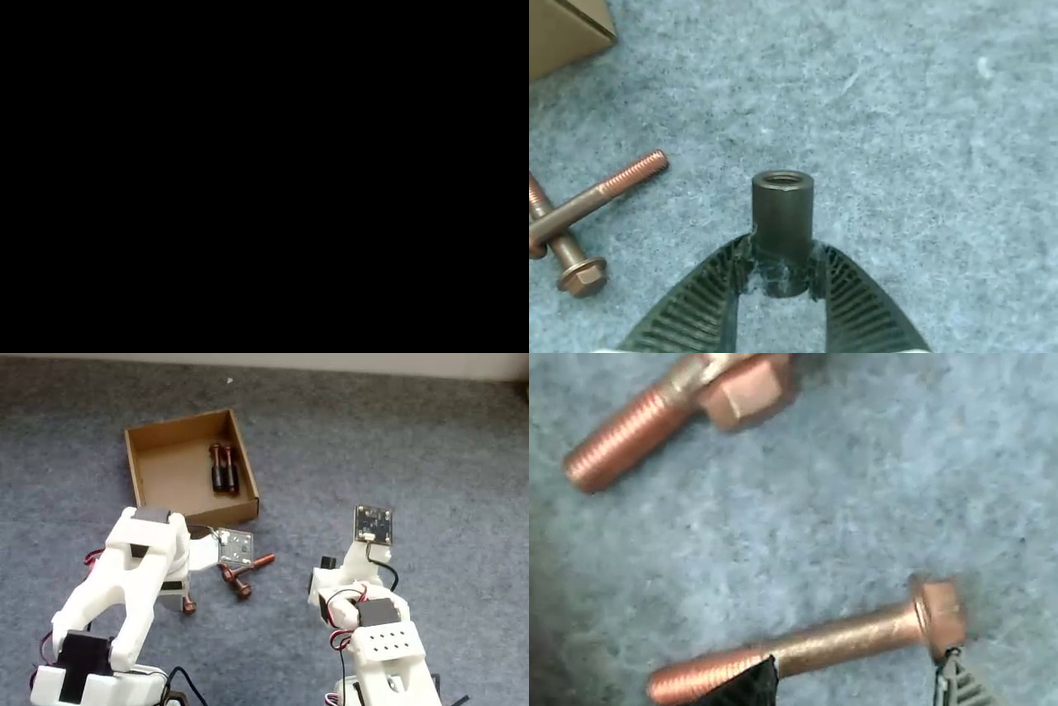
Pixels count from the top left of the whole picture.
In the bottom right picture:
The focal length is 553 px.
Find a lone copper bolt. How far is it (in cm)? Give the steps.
Location: (808, 643)
Opposite edges: (687, 660), (964, 609)
Span in the image = sqrt((964 - 687)^2 + (660 - 609)^2) = 282 px
True span: about 6.6 cm
Depth = focal length * true span / span in the image = 553 * 6.6 / 282 = 12.9 cm
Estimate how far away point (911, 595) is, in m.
0.126
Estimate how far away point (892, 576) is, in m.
0.128
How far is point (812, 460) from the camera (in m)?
0.118
